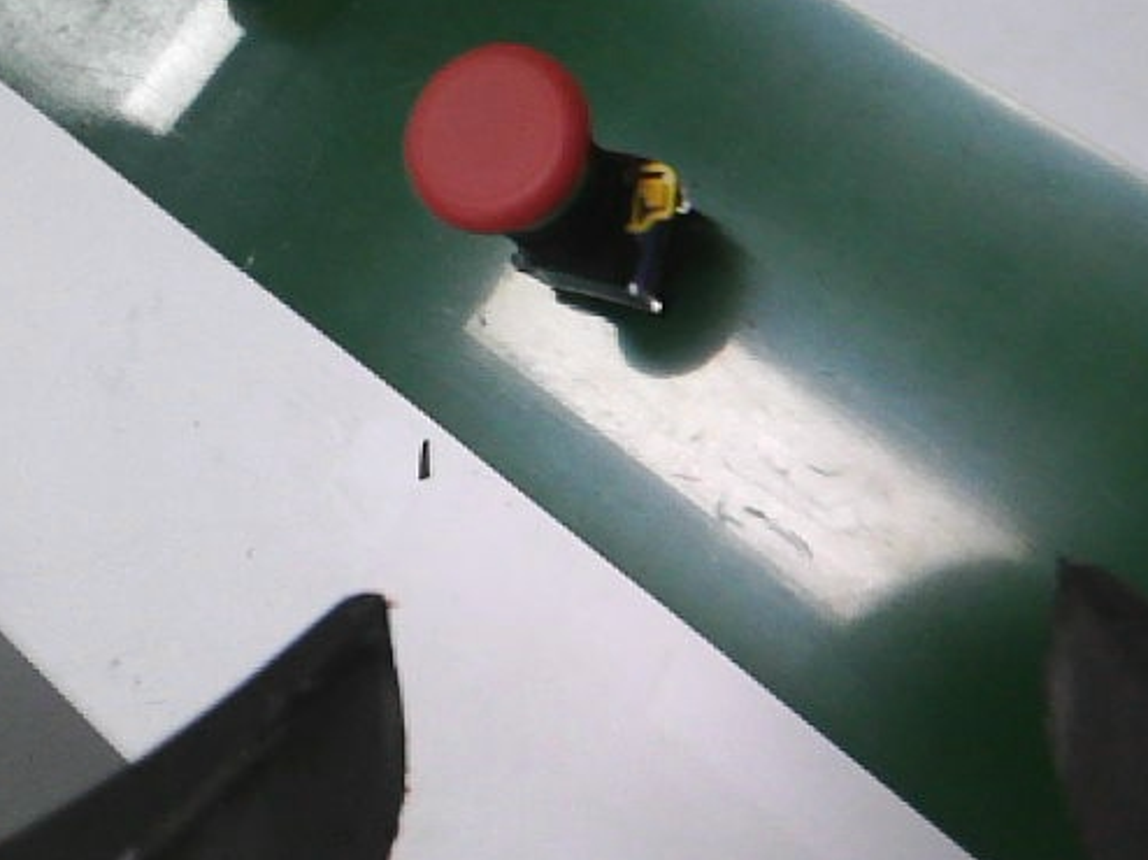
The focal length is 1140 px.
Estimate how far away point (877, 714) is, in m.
0.254
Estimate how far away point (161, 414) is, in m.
0.389
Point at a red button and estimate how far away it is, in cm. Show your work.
Location: (500, 122)
Opposite edges: (497, 45), (497, 231)
Size in pixels = 231 − 45 = 186 px
True size ≈ 3.7 cm
Depth = focal length × true size / size in pixels = 1140 × 3.7 / 186 = 22.7 cm
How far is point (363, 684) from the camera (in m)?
0.101
